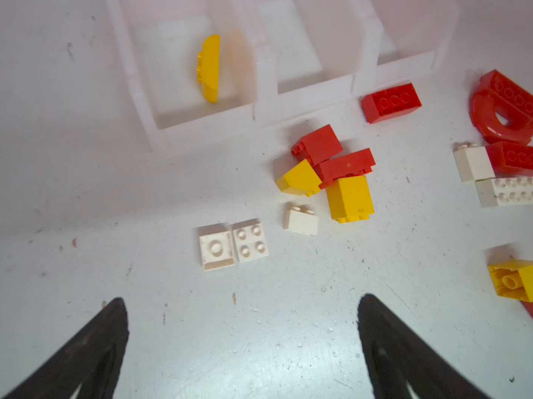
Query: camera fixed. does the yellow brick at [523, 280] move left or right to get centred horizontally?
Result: left
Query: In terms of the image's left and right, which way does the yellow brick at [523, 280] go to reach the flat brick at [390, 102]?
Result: left
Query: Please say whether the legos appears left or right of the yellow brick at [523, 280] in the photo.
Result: left
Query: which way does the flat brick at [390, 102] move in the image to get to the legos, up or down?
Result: down
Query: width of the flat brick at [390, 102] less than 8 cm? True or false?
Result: true
